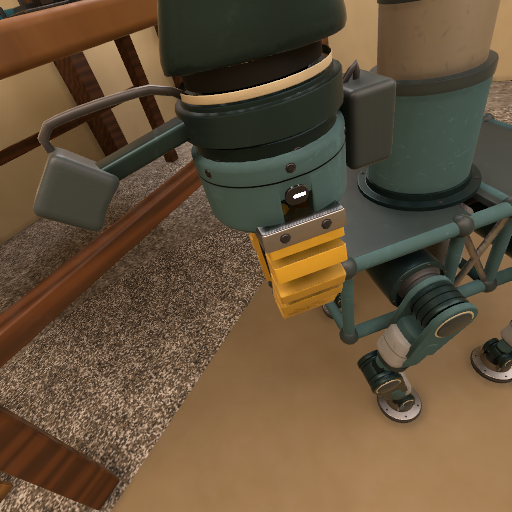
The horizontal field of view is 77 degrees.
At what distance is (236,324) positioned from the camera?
3.437 ft

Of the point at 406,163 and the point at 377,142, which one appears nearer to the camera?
the point at 377,142

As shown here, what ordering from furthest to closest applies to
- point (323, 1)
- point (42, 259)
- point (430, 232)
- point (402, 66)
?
point (42, 259)
point (430, 232)
point (402, 66)
point (323, 1)

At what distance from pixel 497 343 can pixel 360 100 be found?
0.83m

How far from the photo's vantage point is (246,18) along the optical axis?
0.09 m

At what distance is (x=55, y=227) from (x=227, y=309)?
1.36 m

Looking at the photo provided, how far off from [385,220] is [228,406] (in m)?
0.64

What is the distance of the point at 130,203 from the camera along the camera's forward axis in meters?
1.89

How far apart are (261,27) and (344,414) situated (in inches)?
33.20

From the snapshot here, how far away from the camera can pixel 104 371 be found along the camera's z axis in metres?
1.03

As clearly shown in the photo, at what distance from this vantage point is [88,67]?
6.249ft

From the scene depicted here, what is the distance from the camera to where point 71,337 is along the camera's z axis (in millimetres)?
1174

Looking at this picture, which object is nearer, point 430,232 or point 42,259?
point 430,232

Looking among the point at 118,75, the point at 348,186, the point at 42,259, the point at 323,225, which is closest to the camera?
the point at 323,225

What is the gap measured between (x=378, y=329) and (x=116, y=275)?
1.17 metres

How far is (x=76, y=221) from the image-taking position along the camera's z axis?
0.12 metres

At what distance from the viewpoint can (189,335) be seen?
1.06 m

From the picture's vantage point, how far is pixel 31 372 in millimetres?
1092

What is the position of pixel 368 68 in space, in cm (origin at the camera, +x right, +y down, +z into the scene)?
(81.9, -136.5, 232.7)

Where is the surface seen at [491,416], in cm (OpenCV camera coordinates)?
(52.0, 35.4, 70.6)

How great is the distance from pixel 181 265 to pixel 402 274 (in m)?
1.01

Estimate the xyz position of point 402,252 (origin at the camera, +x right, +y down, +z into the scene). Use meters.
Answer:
(0.213, -0.005, 0.465)
